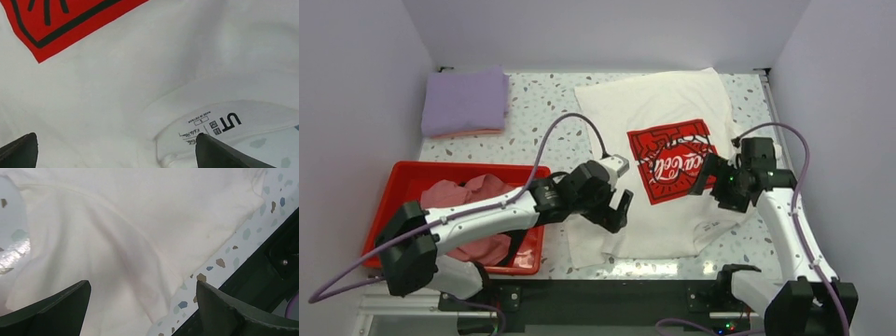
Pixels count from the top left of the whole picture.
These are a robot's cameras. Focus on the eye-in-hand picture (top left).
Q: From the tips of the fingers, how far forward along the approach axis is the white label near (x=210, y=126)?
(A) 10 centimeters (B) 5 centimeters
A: (B)
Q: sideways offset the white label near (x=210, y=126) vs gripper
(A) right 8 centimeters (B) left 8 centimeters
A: (A)
